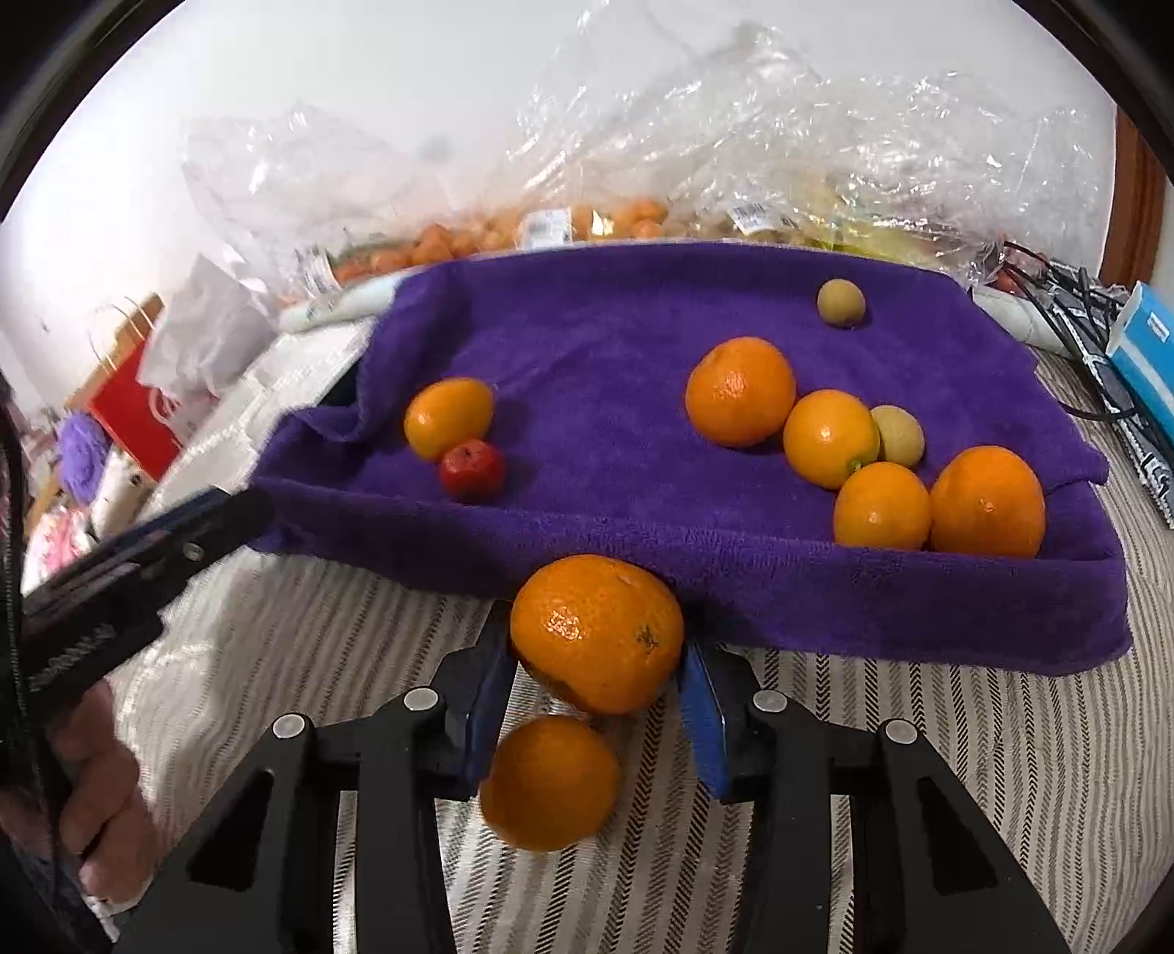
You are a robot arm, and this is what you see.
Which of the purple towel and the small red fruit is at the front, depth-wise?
Going with the small red fruit.
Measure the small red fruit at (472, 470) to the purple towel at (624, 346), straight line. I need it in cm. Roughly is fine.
It comes to 11 cm.
